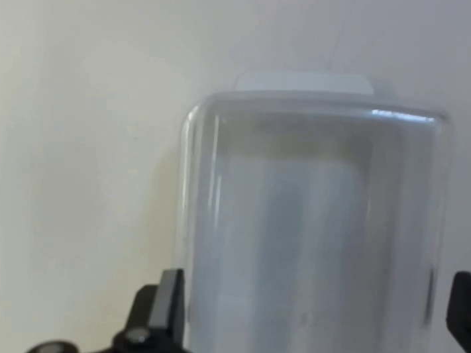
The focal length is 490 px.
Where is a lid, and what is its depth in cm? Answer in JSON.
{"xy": [316, 164], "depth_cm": 22.3}
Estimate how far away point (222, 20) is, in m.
0.219
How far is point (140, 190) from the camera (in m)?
0.232
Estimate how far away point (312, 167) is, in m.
0.223
